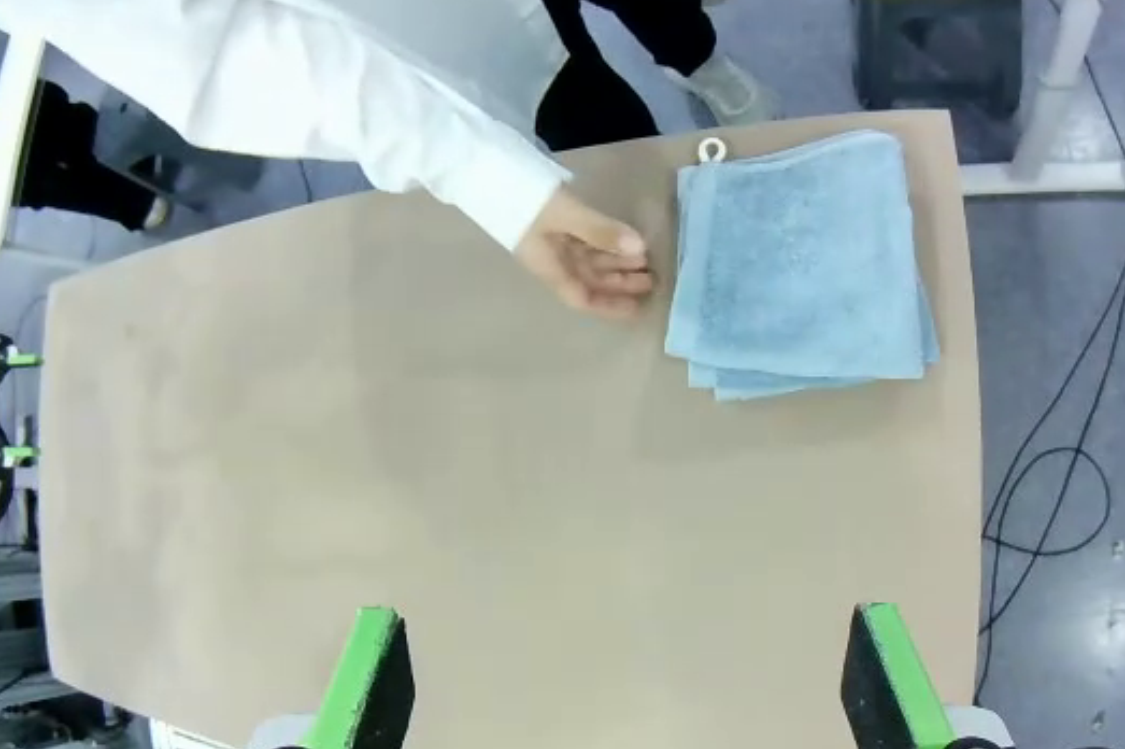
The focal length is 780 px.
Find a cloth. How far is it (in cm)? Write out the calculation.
Location: (799, 293)
Edges: (675, 293), (912, 250)
Size in pixels = √((912 - 675)² + (293 - 250)²) = 241 px
Physical size ≈ 18.1 cm
Distance = focal length · physical size / size in pixels = 780 · 18.1 / 241 = 58.6 cm
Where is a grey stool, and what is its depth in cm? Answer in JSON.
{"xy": [134, 143], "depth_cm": 168.3}
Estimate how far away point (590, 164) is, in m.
0.65
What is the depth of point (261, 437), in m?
0.77
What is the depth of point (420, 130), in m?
0.49
